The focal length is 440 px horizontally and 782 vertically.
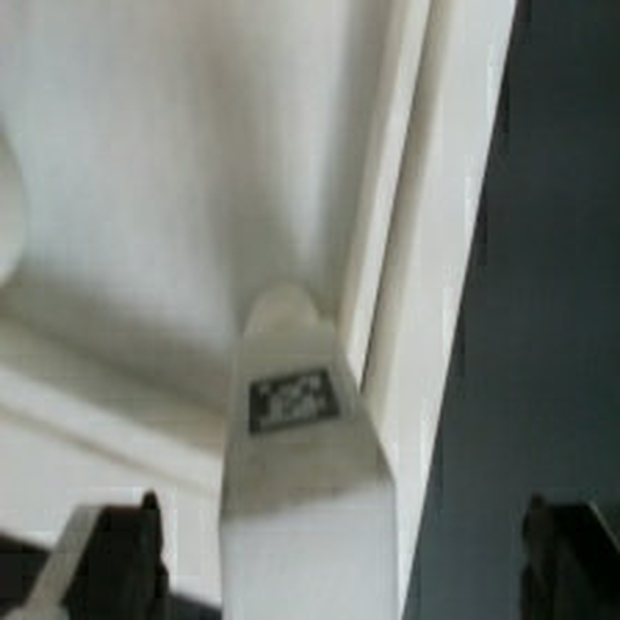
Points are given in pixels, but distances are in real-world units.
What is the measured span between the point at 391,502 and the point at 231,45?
0.376 feet

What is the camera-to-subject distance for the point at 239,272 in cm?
17.0

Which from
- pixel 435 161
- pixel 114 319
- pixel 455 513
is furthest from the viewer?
pixel 455 513

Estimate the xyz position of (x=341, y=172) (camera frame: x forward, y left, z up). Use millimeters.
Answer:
(170, -11, 29)

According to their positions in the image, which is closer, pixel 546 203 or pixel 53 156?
pixel 53 156

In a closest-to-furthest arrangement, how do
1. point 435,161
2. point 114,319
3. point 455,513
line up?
point 435,161 < point 114,319 < point 455,513

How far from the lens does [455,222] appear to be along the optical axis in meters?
0.150

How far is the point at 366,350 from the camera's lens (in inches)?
6.09

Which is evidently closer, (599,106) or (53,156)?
(53,156)

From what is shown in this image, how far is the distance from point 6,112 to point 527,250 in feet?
0.663

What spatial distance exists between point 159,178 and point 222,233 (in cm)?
2.5

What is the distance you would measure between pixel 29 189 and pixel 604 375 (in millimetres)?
241

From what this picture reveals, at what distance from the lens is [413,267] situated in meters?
0.151

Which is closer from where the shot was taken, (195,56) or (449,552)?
(195,56)

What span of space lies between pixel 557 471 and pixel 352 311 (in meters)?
0.114

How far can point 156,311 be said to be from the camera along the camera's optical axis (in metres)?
0.168

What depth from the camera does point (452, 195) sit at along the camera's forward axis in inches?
5.84

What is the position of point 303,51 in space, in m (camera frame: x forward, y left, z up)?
(0.162, 0.004, 0.053)

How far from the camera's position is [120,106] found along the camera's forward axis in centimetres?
15.8

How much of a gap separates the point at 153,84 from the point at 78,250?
4.5cm

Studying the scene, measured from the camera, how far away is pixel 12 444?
143 mm

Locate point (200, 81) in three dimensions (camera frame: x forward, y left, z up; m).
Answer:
(0.159, 0.041, 0.046)

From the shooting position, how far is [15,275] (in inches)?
6.35
